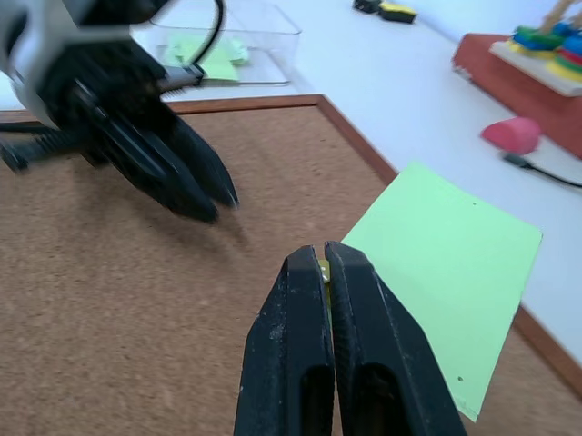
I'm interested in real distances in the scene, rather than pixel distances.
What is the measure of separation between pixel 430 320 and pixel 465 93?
468 millimetres

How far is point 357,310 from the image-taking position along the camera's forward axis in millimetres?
68

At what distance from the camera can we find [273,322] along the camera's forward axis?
0.07 metres

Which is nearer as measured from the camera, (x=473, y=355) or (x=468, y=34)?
(x=473, y=355)

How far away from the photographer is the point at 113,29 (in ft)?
0.55

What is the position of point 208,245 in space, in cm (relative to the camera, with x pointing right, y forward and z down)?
(-4.3, 20.1, 1.5)

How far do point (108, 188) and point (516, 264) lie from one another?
21.1 cm

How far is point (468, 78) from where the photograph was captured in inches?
20.05

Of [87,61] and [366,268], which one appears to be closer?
[366,268]

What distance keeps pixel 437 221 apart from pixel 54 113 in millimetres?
177

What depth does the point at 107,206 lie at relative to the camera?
205 millimetres

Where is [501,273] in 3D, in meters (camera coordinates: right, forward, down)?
(0.071, 0.116, 0.018)

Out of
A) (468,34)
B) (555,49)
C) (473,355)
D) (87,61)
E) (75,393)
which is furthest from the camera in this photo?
(468,34)

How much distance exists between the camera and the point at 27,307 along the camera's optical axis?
0.516 ft

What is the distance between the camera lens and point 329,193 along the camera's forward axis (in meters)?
0.26

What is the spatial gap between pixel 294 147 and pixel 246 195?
0.07 metres

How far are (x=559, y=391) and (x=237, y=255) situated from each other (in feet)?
0.59

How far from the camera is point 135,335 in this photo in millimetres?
158

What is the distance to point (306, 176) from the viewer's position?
0.26 metres

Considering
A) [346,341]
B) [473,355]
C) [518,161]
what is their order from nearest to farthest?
[346,341], [473,355], [518,161]

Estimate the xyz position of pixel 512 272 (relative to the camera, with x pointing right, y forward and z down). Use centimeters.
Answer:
(7.5, 11.8, 1.8)

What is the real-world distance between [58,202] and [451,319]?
0.675 feet

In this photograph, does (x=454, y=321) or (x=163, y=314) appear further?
(x=163, y=314)
